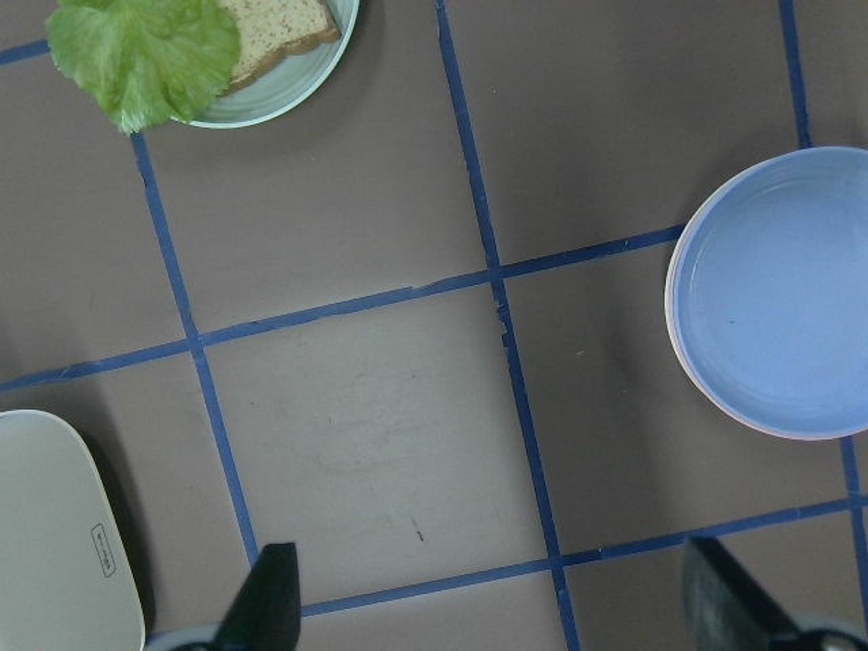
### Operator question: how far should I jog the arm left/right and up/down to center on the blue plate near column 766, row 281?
9.1 inches to the right; 2.2 inches up

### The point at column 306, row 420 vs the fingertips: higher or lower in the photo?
higher

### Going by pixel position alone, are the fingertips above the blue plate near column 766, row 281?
no

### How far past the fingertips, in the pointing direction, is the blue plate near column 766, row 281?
~12.7 inches

